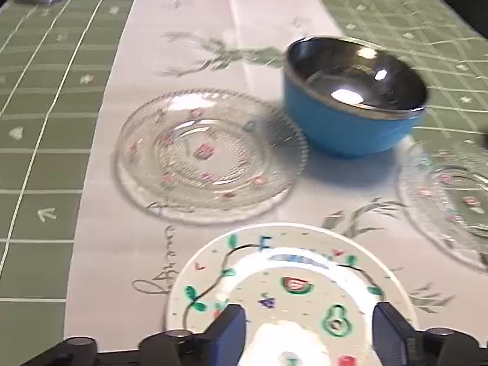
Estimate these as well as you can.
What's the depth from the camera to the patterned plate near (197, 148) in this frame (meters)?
0.356 meters
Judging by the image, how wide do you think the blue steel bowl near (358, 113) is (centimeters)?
11.8 centimeters
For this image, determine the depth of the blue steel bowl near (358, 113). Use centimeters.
32.3 centimeters
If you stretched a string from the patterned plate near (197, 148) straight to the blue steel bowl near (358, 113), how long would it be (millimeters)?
132 millimeters
